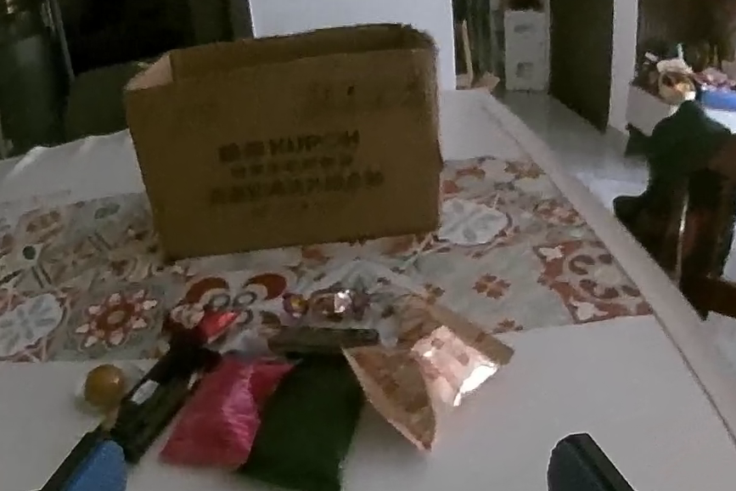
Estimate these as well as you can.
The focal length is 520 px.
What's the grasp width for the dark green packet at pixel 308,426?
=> 4.8 centimetres
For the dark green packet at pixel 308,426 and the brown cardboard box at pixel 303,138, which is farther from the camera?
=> The brown cardboard box
